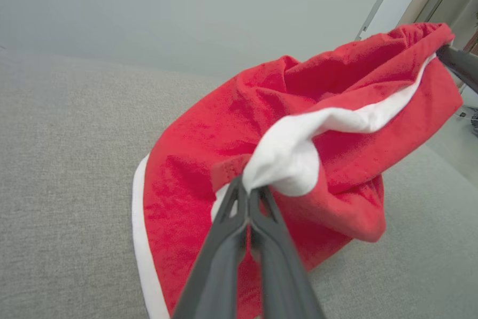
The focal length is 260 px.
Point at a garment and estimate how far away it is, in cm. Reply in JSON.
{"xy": [228, 145], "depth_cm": 21.9}
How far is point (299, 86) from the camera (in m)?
0.235
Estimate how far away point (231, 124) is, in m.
0.232
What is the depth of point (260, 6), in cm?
64.5
